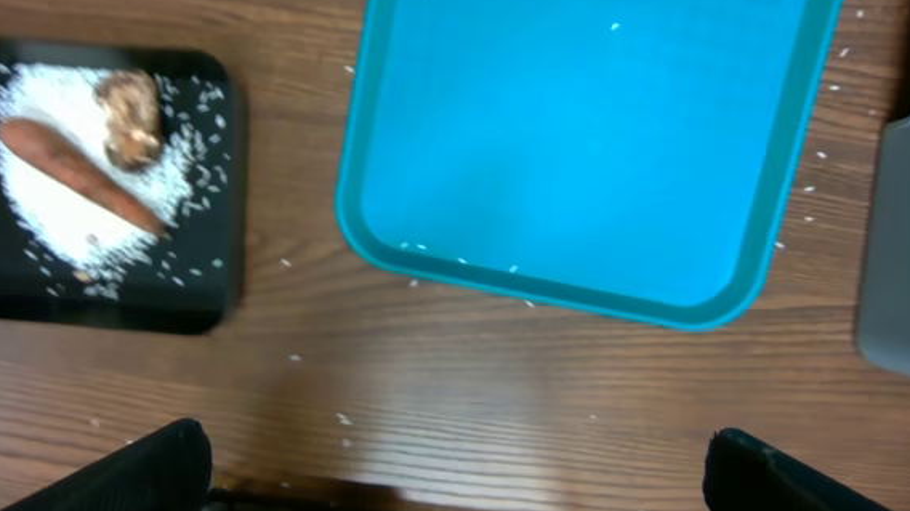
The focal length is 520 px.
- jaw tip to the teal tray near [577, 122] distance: 31 centimetres.
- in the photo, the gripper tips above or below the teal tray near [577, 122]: Below.
